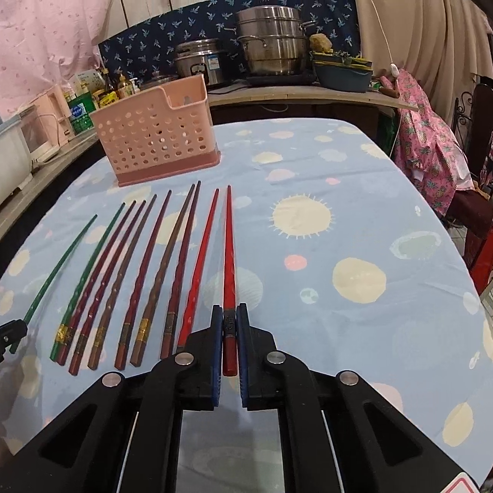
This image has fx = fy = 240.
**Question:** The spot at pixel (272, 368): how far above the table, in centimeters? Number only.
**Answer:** 8.1

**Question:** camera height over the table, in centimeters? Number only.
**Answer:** 15.5

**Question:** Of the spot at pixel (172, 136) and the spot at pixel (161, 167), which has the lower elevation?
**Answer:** spot at pixel (161, 167)

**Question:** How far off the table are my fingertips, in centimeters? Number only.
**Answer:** 3.7

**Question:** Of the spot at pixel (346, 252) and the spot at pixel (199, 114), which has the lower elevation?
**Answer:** spot at pixel (346, 252)

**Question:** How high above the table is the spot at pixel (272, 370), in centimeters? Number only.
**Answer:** 8.1

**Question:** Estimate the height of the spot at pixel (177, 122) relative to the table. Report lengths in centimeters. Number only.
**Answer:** 8.2

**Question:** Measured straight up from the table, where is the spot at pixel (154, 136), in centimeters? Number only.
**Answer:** 7.0

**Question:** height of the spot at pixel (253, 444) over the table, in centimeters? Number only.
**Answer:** 0.0

